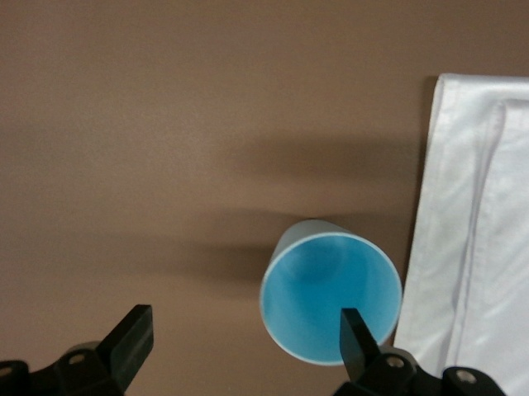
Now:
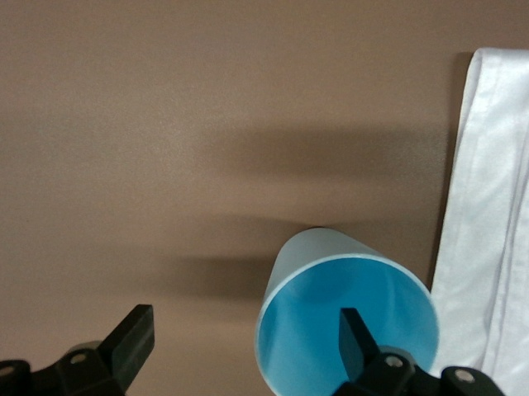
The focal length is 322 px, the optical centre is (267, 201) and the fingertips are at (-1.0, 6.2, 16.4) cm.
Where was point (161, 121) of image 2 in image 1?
[183, 131]
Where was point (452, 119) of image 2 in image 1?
[423, 129]
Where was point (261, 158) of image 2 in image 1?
[266, 162]
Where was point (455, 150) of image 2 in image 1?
[425, 155]
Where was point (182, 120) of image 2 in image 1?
[200, 130]
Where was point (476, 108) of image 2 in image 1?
[440, 121]
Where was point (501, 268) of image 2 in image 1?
[465, 254]
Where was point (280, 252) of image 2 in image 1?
[280, 240]
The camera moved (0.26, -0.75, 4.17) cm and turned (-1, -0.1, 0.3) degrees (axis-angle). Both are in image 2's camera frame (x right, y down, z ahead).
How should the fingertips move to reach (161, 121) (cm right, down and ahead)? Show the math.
Same point in image 1: (183, 131)
Lens distortion: small
Corrected for the turn = (183, 131) rotated by (1, 0.1, -0.3) degrees = (183, 126)
Disparity in x = 183 - 161 = 22 px
Pixels from centre = 183 - 267 = -84 px
Depth = (focal length × move right - pixels from centre × move ahead) / disparity = (322 × 0.26 - (-84) × 4.17) / 22 = (83.72 - (-350.28)) / 22 = 434 / 22 = 19.7 cm
Right of the camera = (x - centre x) × depth / focal length = (161 - 267) × 19.7 / 322 = -6.5 cm
Down from the camera = (y - centre y) × depth / focal length = (121 - 201) × 19.7 / 322 = -4.9 cm
From the fingertips = (right, down, depth) - fingertips = (-6.5, -4.9, 19.7) - (-1.0, 6.2, 16.4) = (-5.5, -11.1, 3.3) cm
Between the fingers? no
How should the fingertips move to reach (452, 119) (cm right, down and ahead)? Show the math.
Same point in image 1: (423, 129)
Lens distortion: small
Corrected for the turn = (423, 129) rotated by (1, 0.1, -0.3) degrees = (424, 122)
Disparity in x = 424 - 452 = -28 px
Pixels from centre = 424 - 267 = 157 px
Depth = (focal length × move right - pixels from centre × move ahead) / disparity = (322 × 0.26 - 157 × 4.17) / (-28) = (83.72 - 654.69) / (-28) = -570.97 / (-28) = 20.4 cm
Right of the camera ≈ 11.9 cm
Down from the camera ≈ -5.3 cm
From the fingertips = (right, down, depth) - fingertips = (11.9, -5.3, 20.4) - (-1.0, 6.2, 16.4) = (12.9, -11.5, 4.0) cm
Between the fingers? no
